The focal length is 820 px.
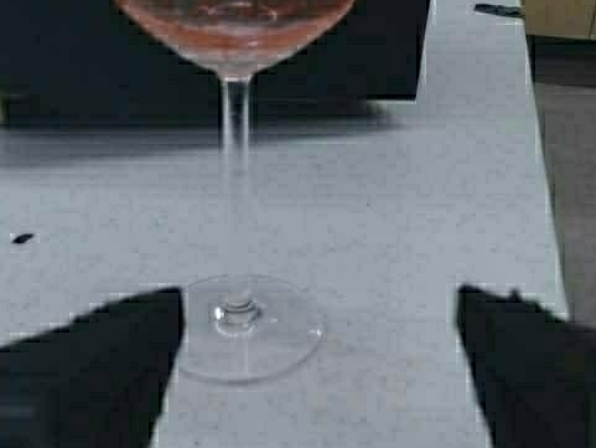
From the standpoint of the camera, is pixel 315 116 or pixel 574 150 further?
pixel 574 150

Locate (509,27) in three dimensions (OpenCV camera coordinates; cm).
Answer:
(17.4, -16.1, 68.3)

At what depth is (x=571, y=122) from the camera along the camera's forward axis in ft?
8.638

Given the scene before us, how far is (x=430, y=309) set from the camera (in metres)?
0.332

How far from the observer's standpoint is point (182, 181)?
0.435 meters

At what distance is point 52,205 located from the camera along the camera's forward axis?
41.5 centimetres

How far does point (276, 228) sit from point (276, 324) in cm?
7.7

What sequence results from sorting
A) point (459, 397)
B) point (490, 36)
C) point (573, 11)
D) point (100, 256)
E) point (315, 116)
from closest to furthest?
point (459, 397)
point (100, 256)
point (315, 116)
point (490, 36)
point (573, 11)

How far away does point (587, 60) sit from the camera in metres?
3.141

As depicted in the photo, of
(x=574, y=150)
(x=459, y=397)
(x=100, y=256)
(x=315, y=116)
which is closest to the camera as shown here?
(x=459, y=397)

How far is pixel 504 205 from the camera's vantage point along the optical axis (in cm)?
41.2

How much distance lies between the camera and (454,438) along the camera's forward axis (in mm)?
268

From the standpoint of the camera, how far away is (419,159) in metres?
0.458

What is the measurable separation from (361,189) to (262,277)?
0.321 ft

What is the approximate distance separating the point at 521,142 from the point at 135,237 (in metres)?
0.232

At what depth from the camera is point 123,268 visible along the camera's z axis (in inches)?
14.28

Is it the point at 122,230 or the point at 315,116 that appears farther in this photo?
the point at 315,116

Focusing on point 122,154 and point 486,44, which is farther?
point 486,44

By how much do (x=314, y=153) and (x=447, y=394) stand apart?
20.9cm

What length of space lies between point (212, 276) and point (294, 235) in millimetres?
50

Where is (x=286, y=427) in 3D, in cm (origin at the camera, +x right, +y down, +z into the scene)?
(-0.4, 6.8, 27.4)

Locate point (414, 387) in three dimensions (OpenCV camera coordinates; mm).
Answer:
(41, 58, 290)
